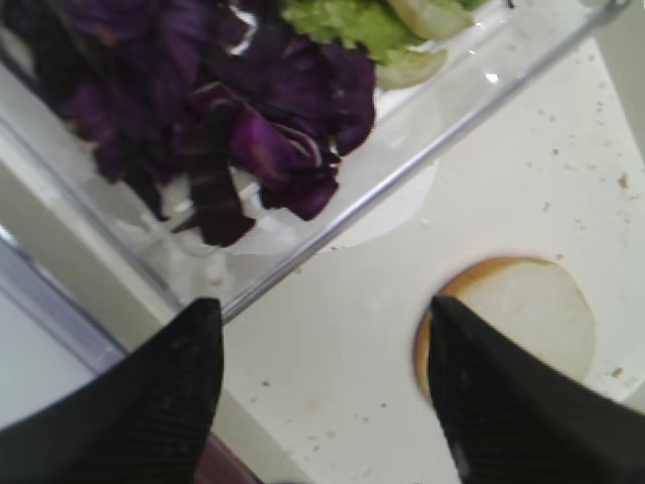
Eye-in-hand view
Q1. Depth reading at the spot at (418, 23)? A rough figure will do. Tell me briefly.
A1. 18 cm from the camera.

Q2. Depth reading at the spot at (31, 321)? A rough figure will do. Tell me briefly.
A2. 19 cm from the camera.

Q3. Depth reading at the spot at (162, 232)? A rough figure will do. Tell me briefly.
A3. 19 cm from the camera.

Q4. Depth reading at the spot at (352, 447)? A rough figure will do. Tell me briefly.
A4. 24 cm from the camera.

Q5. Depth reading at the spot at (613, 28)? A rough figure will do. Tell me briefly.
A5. 23 cm from the camera.

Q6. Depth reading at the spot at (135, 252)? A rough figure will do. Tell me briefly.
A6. 19 cm from the camera.

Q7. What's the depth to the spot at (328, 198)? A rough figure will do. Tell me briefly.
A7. Approximately 17 cm.

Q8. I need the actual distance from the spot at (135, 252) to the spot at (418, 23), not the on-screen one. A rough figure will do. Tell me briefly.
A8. The distance is about 13 cm.

